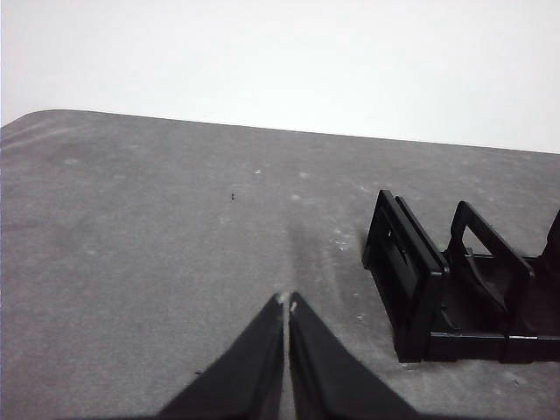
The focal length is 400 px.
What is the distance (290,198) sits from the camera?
49.0 cm

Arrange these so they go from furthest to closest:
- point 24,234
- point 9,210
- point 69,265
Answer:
point 9,210 > point 24,234 > point 69,265

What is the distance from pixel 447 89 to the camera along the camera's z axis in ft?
2.315

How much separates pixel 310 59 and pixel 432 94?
228 mm

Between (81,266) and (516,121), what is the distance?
0.751m

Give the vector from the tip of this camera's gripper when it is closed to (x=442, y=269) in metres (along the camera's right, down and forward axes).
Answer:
(0.097, 0.007, 0.127)

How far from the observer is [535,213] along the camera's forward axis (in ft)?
1.721

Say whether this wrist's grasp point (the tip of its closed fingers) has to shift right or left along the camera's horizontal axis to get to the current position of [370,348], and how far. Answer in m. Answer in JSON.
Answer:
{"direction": "right", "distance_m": 0.060}

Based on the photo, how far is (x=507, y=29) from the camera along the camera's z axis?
0.660m

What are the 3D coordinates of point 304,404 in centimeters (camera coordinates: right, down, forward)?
(0.4, 4.4, 9.1)

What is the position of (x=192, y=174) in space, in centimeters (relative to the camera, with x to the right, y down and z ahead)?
(-12.4, -4.7, 52.0)

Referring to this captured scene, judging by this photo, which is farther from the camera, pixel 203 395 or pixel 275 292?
pixel 275 292

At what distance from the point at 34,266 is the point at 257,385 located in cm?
32.7

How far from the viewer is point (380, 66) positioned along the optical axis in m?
0.684

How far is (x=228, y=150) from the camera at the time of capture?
0.610 meters

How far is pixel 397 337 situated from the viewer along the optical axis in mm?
295

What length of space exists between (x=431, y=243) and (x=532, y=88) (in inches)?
23.60

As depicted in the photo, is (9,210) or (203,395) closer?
(203,395)

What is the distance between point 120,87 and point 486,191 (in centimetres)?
61.3

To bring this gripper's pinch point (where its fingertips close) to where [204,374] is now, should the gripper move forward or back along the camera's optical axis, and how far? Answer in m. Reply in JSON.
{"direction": "back", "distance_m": 0.044}

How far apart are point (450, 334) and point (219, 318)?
6.56 inches

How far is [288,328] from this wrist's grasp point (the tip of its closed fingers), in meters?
0.184

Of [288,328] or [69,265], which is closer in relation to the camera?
[288,328]

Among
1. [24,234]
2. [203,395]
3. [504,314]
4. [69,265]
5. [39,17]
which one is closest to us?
[203,395]

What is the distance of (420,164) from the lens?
0.642 metres

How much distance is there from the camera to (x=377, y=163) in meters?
0.626

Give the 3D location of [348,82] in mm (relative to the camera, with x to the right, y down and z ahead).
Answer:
(109, -223, 695)
